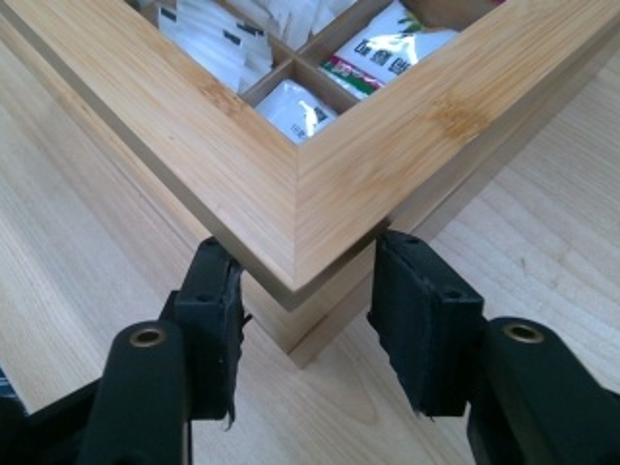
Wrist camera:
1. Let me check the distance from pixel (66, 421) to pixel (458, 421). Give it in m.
Around 0.169 m.
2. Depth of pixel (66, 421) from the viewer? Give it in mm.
Around 59 mm.
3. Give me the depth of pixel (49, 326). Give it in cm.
Around 20.4 cm.
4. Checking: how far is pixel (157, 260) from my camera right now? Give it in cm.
Around 21.5 cm.
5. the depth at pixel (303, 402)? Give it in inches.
Around 7.5 in.
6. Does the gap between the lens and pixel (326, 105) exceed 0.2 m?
No.
